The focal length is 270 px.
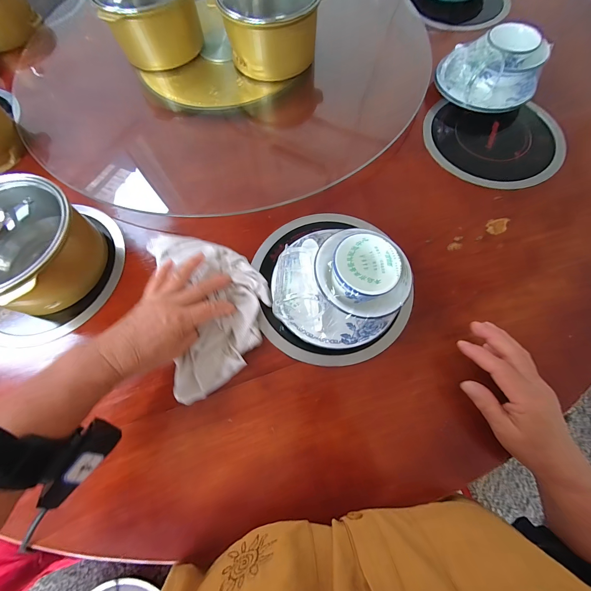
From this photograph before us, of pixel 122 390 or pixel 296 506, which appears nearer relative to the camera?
pixel 296 506

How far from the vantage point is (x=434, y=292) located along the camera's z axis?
35.4cm

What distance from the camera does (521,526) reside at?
0.287 metres

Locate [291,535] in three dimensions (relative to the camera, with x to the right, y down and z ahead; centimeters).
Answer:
(-0.3, 19.7, 21.9)

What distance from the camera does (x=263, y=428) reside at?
30.5 centimetres

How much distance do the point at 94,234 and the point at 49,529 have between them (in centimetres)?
34.5

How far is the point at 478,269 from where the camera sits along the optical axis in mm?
363

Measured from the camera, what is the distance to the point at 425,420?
297 mm

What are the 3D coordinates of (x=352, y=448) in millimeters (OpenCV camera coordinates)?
(63, 171, 298)

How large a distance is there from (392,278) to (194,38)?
565mm

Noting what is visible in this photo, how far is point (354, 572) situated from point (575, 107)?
27.97 inches

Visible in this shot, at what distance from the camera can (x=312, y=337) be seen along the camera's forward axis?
0.322 metres

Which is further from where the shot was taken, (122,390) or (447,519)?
(122,390)

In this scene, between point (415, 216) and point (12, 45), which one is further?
point (12, 45)

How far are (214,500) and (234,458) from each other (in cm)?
4.4

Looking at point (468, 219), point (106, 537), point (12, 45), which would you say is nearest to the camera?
point (106, 537)

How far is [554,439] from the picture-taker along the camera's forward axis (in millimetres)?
249

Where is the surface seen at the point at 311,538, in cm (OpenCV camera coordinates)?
(1.4, 20.7, 22.7)

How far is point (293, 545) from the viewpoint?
0.209m

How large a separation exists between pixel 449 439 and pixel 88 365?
0.373 m

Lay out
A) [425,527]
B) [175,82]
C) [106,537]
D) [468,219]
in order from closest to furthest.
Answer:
[425,527] < [106,537] < [468,219] < [175,82]

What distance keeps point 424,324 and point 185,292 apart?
294 millimetres

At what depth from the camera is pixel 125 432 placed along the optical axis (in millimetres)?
305
